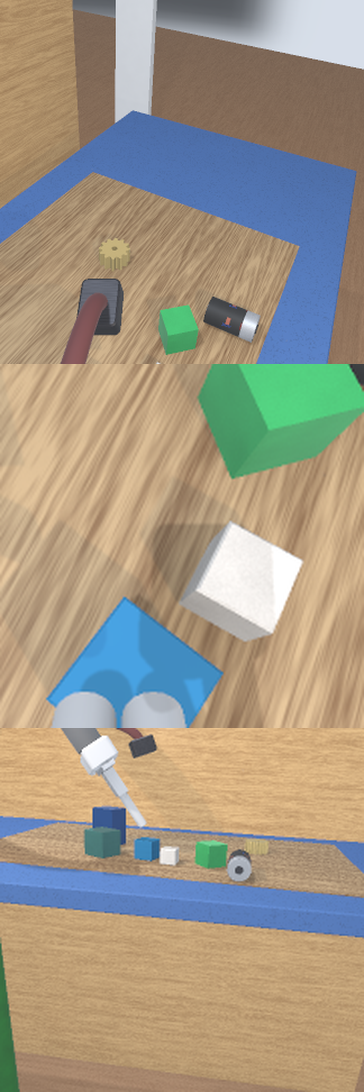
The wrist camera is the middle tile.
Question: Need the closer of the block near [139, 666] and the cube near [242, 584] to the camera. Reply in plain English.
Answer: Of the block near [139, 666] and the cube near [242, 584], the lower depth value goes to the block.

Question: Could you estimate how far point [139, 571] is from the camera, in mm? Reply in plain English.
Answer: The distance between the lens and point [139, 571] is 162mm.

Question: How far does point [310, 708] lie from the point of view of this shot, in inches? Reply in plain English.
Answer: In this image, the depth of point [310, 708] is roughly 6.4in.

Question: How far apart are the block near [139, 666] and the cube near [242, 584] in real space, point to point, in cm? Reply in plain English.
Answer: A string stretched from the block near [139, 666] to the cube near [242, 584] would measure 3.9cm.

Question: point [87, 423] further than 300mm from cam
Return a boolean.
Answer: False

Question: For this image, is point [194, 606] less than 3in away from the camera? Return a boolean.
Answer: False

